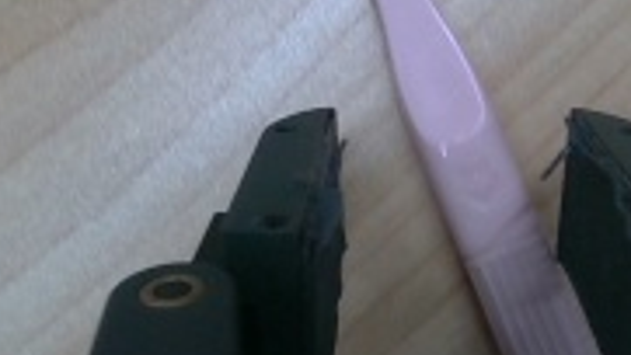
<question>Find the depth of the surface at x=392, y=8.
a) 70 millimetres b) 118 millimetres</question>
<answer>b) 118 millimetres</answer>
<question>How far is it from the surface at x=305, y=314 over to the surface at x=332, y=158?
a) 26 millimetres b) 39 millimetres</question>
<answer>a) 26 millimetres</answer>
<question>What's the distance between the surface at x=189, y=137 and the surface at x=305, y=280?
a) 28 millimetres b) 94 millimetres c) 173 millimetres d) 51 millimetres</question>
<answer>d) 51 millimetres</answer>
